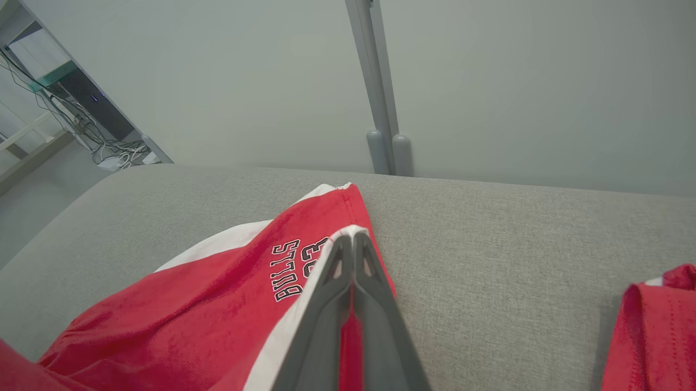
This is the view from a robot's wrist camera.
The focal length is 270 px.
For this image, determine the depth of pixel x=231, y=106. [meters] Just the number. -> 0.719
I'm checking: pixel x=426, y=119 further than 0.7 metres from the camera? Return a boolean. -> False
Could you figure out which of pixel x=351, y=99 and pixel x=504, y=235 is farther away? -> pixel x=351, y=99
